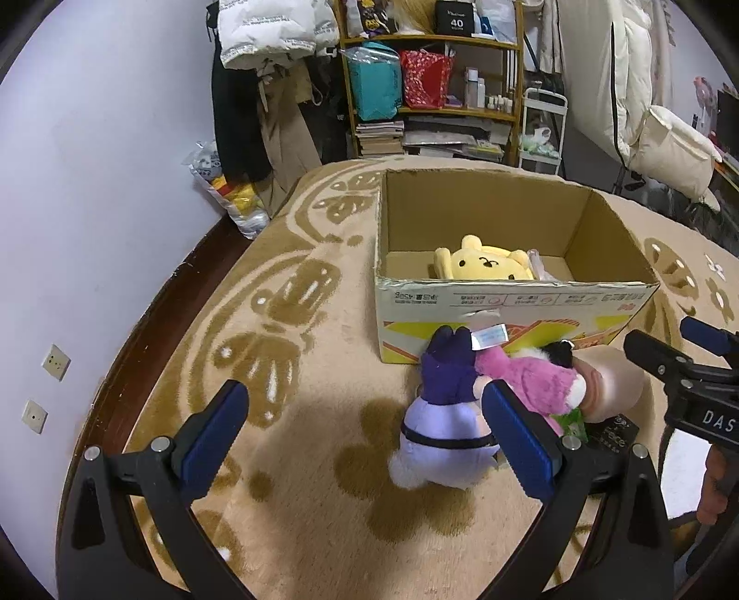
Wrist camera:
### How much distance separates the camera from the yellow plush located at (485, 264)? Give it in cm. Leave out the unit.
23.6

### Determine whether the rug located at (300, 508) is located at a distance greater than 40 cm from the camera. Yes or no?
No.

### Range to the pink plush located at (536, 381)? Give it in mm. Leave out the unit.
142

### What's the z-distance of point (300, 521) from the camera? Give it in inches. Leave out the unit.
6.2

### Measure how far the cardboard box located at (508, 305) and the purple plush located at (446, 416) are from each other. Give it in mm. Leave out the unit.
80

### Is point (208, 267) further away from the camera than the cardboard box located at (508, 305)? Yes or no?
Yes.

